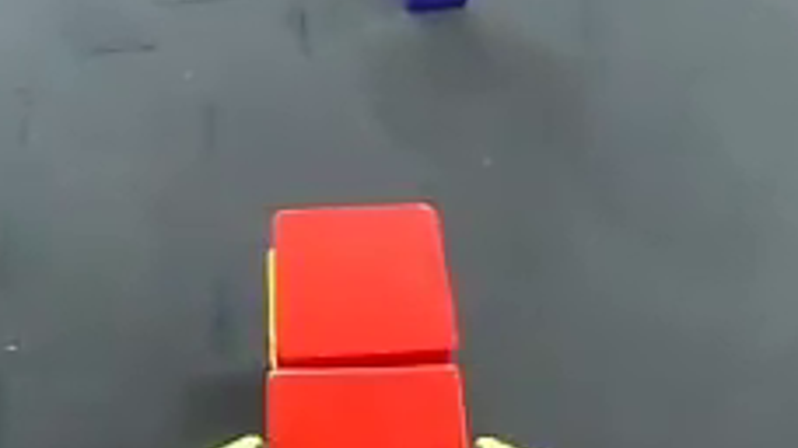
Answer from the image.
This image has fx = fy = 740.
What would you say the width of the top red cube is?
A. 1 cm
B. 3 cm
B
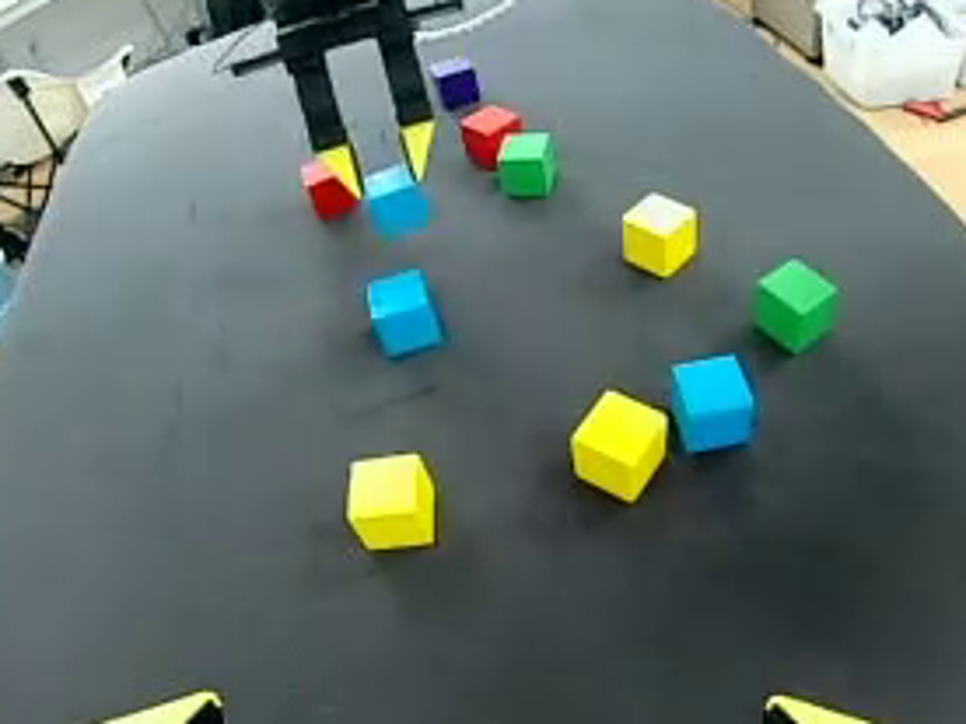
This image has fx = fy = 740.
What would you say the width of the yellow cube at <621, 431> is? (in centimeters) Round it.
4 cm
